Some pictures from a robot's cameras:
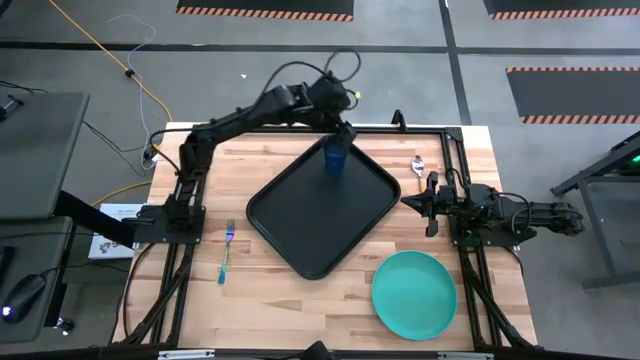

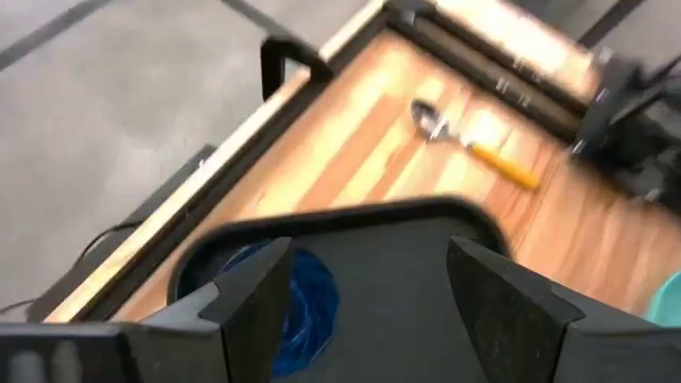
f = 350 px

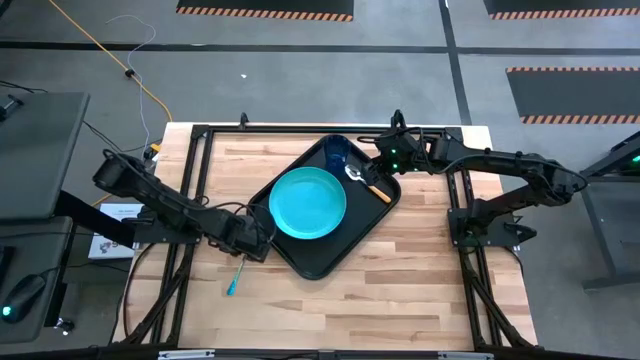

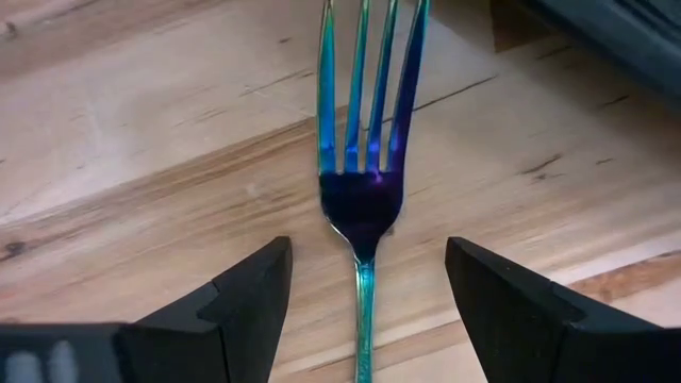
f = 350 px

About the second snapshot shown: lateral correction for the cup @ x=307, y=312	Left.
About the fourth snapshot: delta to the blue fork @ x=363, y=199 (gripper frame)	0.2 in left; 0.9 in up; 0.3 in back.
